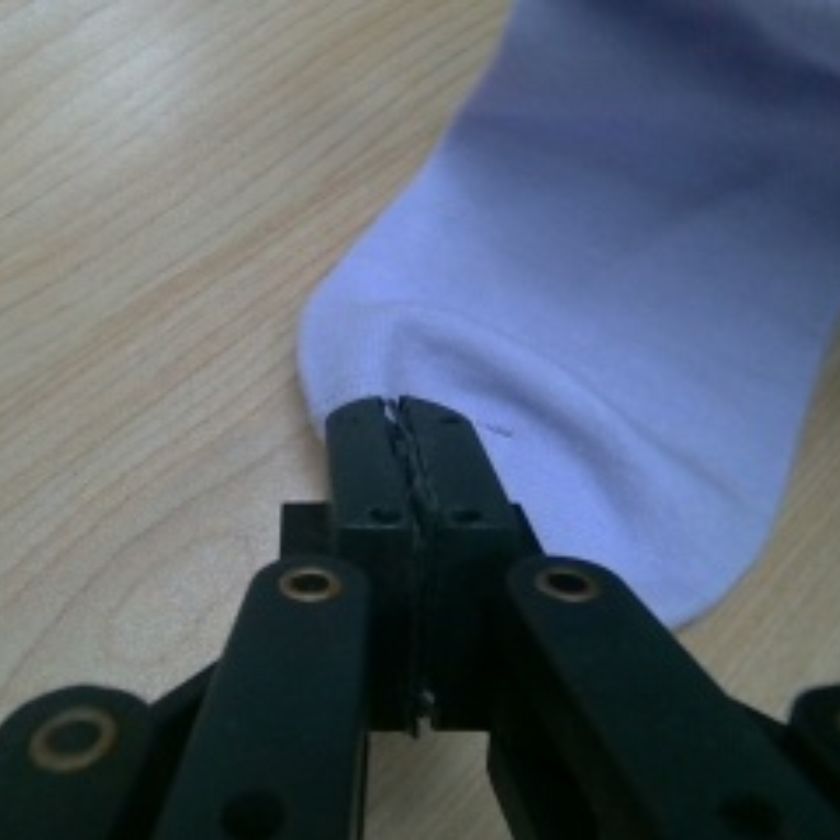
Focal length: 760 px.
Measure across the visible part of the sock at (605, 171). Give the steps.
Actual size ≈ 8.2 cm
Opposite edges: (481, 85), (831, 330)
Size in the image = √((831 − 481)² + (330 − 85)²) = 427 px
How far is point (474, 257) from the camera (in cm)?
13.1
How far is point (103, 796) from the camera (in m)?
0.049
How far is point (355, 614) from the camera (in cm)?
6.4
